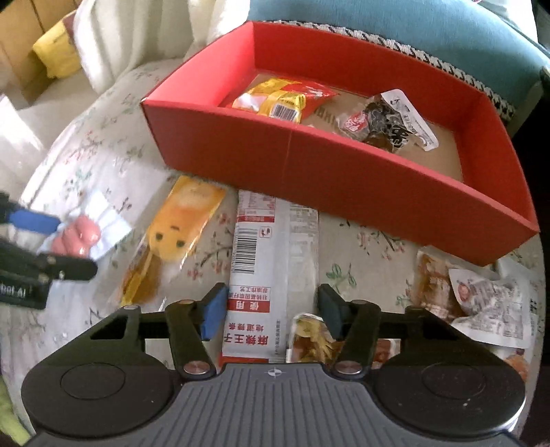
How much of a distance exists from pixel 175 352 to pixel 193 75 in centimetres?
19.9

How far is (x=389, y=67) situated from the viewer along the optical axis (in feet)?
0.694

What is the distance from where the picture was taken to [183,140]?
0.517 feet

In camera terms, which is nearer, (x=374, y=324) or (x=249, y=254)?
(x=374, y=324)

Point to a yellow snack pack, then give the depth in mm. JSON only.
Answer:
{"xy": [175, 233], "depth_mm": 173}

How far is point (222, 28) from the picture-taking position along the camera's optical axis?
0.187 metres

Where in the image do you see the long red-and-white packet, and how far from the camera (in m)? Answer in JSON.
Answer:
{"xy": [272, 271], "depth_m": 0.147}

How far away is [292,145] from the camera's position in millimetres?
132

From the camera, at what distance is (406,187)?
0.415 ft

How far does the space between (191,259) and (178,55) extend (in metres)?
0.323

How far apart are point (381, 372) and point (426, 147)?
0.242m

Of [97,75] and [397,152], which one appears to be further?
[97,75]

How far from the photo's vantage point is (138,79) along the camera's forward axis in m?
0.277

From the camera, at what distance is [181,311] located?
0.086 m

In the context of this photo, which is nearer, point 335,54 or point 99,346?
point 99,346

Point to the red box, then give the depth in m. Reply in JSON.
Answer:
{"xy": [291, 162], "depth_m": 0.144}

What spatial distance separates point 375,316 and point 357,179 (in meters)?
0.082

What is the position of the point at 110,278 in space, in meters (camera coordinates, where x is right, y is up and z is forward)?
(-0.127, -0.036, 0.167)

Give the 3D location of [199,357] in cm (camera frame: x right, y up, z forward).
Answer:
(-2.0, -3.3, 6.1)

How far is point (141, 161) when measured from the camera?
0.211 metres
